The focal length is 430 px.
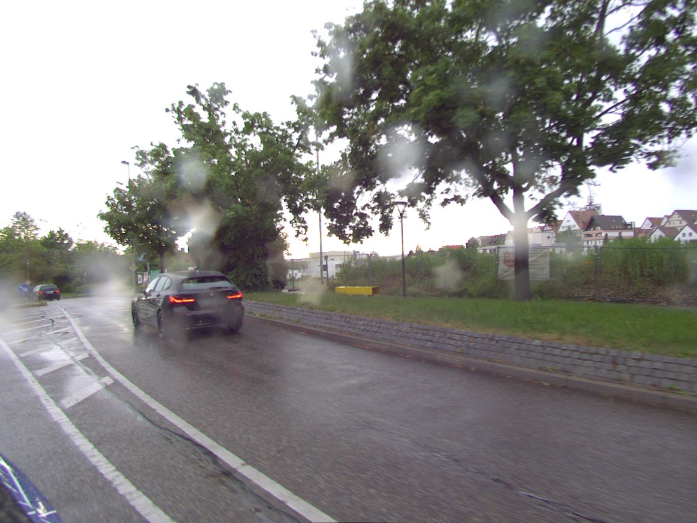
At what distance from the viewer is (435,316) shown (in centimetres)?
847

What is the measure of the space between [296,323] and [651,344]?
7.30m

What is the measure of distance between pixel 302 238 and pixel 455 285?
6.65m

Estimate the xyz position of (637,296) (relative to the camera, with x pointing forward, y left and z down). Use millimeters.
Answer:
(15468, -10433, 1214)

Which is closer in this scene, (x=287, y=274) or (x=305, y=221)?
(x=305, y=221)

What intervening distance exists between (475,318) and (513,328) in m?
1.03

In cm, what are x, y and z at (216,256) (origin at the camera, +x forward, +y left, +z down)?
(1817, 550, -21)

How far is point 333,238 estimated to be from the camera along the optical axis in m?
11.3

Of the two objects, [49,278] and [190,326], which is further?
[49,278]

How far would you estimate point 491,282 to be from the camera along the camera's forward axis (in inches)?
662

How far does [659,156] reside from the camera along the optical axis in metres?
7.85

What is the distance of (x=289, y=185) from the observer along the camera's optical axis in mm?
15400

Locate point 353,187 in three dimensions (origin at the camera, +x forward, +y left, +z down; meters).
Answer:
(10.76, -0.13, -1.79)

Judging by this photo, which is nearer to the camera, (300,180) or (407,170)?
(407,170)

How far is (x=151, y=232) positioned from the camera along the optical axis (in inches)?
1079

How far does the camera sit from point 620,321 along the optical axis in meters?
6.87

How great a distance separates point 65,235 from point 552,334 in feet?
253

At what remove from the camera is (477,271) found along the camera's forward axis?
720 inches

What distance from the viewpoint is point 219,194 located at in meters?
15.3

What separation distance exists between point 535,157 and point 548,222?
1.20 metres

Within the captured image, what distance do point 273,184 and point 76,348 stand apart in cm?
839

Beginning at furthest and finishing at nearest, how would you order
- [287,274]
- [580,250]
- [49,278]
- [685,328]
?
[49,278] > [287,274] > [580,250] > [685,328]

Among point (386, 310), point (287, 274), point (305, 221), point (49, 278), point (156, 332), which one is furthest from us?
point (49, 278)
